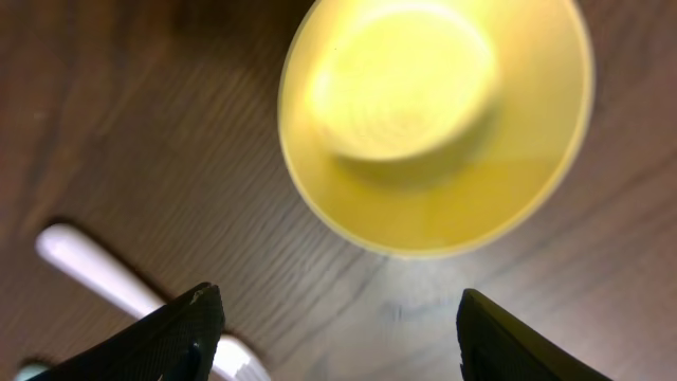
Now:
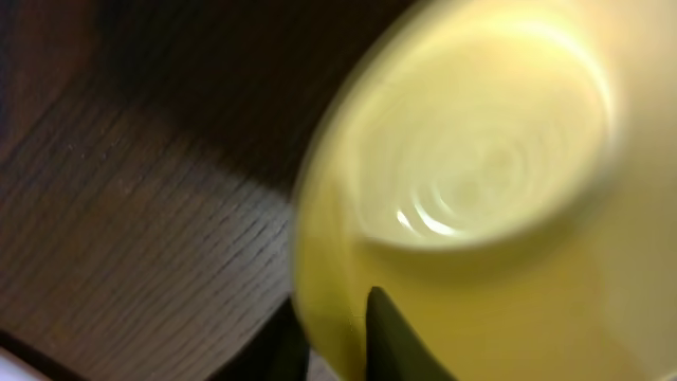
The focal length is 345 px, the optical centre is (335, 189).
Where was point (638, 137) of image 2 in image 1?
[507, 70]
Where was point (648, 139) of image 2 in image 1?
[514, 70]
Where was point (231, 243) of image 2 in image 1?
[251, 169]
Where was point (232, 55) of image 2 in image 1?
[246, 42]
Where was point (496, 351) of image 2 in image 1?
[432, 221]
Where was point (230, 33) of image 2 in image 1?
[244, 28]
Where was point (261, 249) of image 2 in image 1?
[272, 172]
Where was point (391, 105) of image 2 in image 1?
[344, 62]
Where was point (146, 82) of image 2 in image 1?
[197, 62]
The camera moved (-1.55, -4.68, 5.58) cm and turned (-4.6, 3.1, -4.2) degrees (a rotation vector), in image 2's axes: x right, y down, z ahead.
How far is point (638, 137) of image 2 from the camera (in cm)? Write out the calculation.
Match in image 1: (507, 70)
Lens distortion: small
With the camera's turn undone = (507, 70) rotated by (4.6, -3.1, 4.2) degrees = (498, 54)
Parallax in x = 498 − 638 = -140 px
Pixels from centre = 498 − 335 = 163 px
Depth = (focal length × move right − pixels from centre × move ahead) ÷ parallax = (345 × (-1.55) − 163 × 5.58) ÷ (-140) = (-534.75 − 909.54) ÷ (-140) = -1444.29 ÷ (-140) = 10.3 cm
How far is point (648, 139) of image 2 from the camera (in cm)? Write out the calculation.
Match in image 1: (514, 70)
Lens distortion: small
With the camera's turn undone = (514, 70) rotated by (4.6, -3.1, 4.2) degrees = (505, 55)
Parallax in x = 505 − 648 = -143 px
Pixels from centre = 505 − 335 = 170 px
Depth = (focal length × move right − pixels from centre × move ahead) ÷ parallax = (345 × (-1.55) − 170 × 5.58) ÷ (-143) = (-534.75 − 948.6) ÷ (-143) = -1483.35 ÷ (-143) = 10.4 cm
